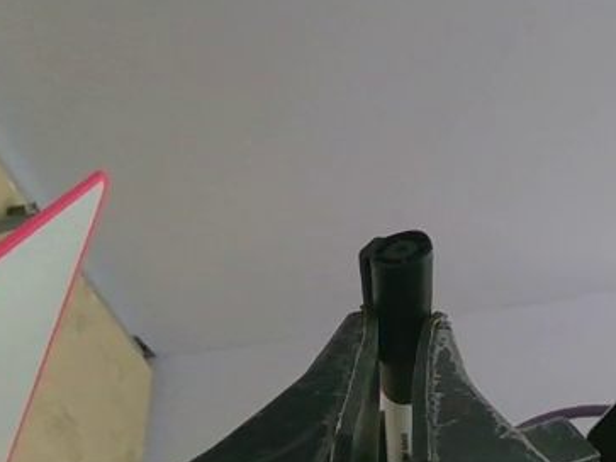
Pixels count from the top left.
> How far do you reckon pixel [63, 33] is from pixel [143, 211]? Measure in millimetres.
245
> How far do you reckon pixel [277, 326] is from pixel [29, 82]? Measure in millimetres.
495
> How far do you reckon pixel [581, 169] is from pixel [255, 286]? Measure in millimetres.
448
